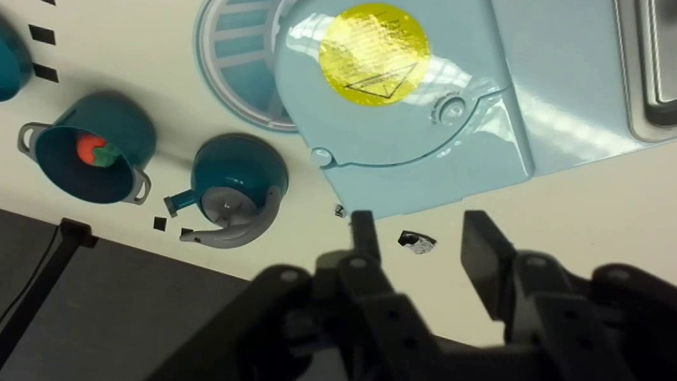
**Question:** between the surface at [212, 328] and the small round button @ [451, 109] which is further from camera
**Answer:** My answer is the small round button @ [451, 109].

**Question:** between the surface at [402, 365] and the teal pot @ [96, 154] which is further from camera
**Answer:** My answer is the teal pot @ [96, 154].

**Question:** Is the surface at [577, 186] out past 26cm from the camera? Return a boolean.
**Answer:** true

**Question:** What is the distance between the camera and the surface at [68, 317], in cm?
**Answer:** The surface at [68, 317] sits about 123.2cm away.

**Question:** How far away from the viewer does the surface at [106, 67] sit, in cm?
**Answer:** The surface at [106, 67] sits about 53.2cm away.

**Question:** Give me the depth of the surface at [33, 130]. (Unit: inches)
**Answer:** Maybe 20.1in.

